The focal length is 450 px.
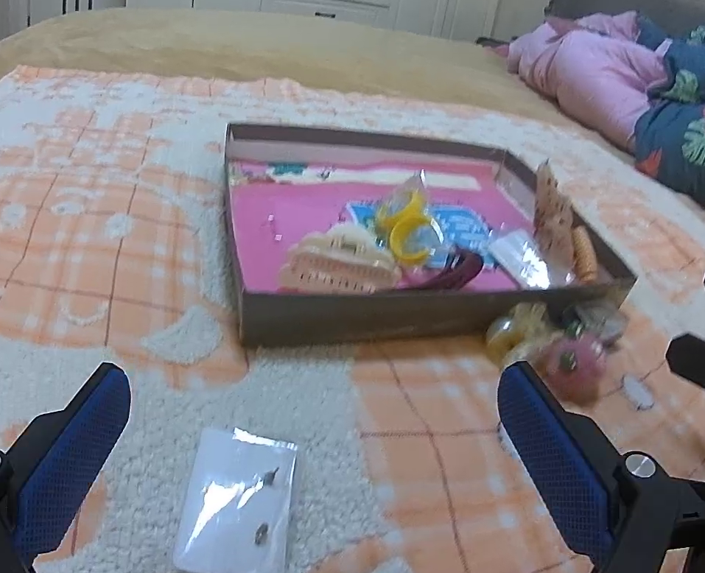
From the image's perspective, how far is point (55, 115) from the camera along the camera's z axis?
1.328 ft

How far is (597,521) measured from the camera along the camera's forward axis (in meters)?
0.06

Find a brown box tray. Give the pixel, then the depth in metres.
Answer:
[384,325], 0.251 metres

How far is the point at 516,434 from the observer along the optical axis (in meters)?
0.10

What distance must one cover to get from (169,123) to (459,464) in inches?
16.81

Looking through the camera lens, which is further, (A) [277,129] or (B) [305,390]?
(A) [277,129]

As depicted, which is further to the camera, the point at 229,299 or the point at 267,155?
the point at 267,155

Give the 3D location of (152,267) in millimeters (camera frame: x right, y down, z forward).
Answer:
(-123, -10, 261)

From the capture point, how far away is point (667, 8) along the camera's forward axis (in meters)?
1.25

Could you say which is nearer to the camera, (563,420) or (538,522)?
(563,420)

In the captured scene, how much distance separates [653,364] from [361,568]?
26.4cm

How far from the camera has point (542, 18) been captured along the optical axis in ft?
7.23

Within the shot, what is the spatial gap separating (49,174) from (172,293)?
0.19 meters

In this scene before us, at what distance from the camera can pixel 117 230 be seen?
0.909 ft

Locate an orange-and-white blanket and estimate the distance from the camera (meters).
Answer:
(54, 252), 0.248 meters

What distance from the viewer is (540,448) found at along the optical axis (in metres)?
0.09

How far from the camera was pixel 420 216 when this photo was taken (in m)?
0.32

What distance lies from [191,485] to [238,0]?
2.68 m

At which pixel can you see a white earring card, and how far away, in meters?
(239, 503), 0.152 meters

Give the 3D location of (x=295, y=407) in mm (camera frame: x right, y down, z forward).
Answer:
(-26, 58, 209)
